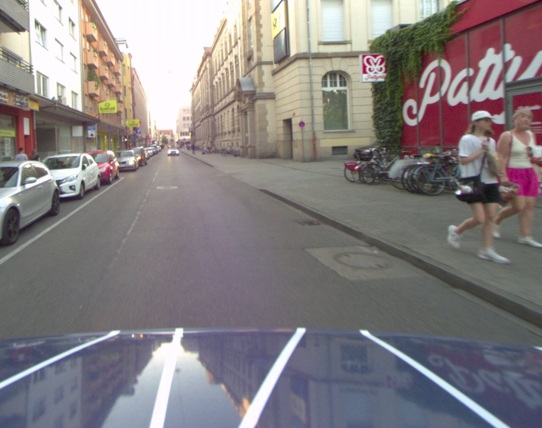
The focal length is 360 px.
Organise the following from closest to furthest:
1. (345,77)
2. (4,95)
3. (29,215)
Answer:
(29,215) → (4,95) → (345,77)

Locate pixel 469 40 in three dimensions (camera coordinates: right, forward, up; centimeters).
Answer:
(514, 1059, 468)

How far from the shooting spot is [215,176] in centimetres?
1798

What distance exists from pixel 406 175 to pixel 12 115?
52.3ft

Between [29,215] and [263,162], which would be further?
[263,162]

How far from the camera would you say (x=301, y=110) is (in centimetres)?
2460

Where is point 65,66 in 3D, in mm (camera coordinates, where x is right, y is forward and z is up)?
(-14700, 22177, 10417)

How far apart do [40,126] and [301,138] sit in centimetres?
1745

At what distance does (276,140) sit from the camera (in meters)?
30.2

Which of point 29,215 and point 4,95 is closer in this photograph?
point 29,215

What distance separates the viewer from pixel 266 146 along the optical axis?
98.5 feet

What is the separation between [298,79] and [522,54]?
1618cm

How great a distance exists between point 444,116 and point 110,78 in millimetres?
38732

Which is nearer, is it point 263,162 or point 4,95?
point 4,95

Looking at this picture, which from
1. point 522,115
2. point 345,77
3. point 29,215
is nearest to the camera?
point 29,215

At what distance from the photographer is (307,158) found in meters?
25.3

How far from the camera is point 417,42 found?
12022 millimetres

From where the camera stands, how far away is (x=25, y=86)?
1224 centimetres

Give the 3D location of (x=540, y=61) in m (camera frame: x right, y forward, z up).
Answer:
(5.67, 9.09, 3.40)

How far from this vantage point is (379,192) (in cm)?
1198

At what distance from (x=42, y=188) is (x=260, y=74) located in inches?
977

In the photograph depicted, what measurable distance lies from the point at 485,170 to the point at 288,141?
24.5 m

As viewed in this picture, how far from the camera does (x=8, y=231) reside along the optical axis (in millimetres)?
5438
